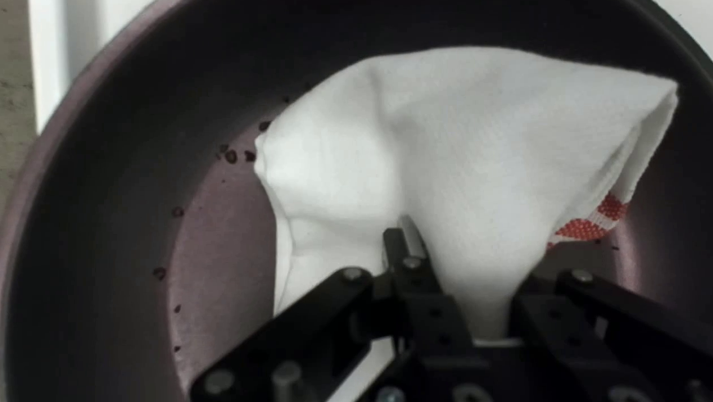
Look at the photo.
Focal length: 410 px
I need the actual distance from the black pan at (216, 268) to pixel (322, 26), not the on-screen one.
Somewhere around 12.3 centimetres.
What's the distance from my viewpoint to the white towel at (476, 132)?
Looks like 13.4 centimetres.
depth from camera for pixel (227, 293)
The camera is 20.1 centimetres from pixel (227, 293).
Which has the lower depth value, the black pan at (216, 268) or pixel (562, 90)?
Pixel (562, 90), by the look of it.
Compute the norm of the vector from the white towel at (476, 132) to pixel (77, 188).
Around 14.4 centimetres.
